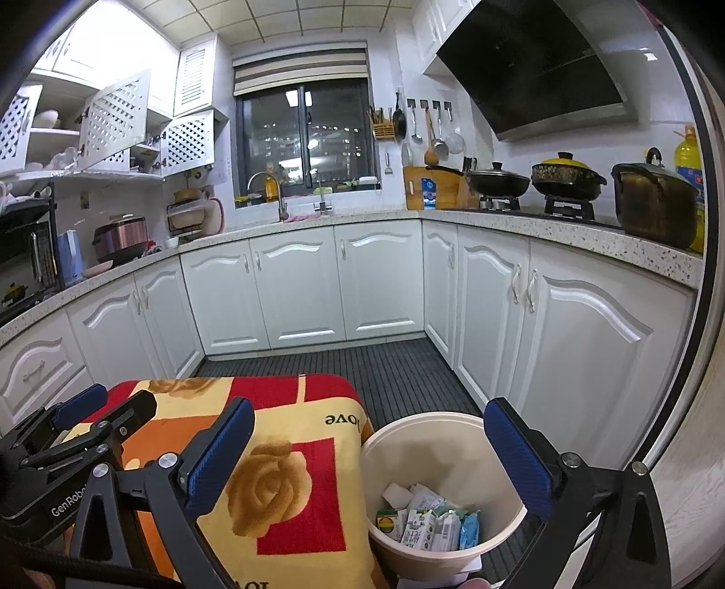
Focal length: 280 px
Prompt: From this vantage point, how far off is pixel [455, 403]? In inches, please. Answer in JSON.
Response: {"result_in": 43.1}

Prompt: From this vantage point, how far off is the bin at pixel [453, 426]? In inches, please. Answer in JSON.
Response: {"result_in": 17.3}

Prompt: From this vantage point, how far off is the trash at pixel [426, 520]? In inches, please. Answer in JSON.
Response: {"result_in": 15.3}

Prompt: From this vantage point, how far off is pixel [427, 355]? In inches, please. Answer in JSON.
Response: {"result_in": 58.0}

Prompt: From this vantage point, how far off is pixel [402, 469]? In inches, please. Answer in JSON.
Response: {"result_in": 18.4}

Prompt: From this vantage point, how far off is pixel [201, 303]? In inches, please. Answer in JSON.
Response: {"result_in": 56.4}

